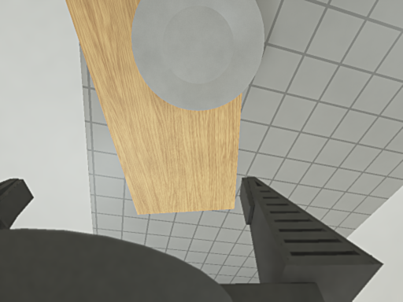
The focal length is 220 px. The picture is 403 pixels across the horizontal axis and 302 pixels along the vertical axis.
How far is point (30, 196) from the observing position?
10.2 cm

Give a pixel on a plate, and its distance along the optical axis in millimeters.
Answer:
(197, 49), 283 millimeters

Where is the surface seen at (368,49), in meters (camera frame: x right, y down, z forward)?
(0.228, -0.139, 0.295)

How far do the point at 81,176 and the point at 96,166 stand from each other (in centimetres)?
94.8

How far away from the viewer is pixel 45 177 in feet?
3.936

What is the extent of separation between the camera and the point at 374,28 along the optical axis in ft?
0.920

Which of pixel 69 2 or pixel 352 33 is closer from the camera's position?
pixel 69 2

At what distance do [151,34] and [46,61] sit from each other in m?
0.833

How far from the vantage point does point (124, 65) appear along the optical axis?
0.966 feet

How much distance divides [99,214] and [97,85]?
29.3 cm

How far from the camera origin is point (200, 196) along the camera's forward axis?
1.475 feet

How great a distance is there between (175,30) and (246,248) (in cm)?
53.3

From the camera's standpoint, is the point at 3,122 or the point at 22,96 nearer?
the point at 22,96

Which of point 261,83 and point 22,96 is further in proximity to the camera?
point 22,96

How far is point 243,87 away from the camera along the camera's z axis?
0.302 metres

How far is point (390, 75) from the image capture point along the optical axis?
31.7cm

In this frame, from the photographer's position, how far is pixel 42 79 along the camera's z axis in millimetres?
894

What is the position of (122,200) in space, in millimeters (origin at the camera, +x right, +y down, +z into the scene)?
(-164, 104, 450)
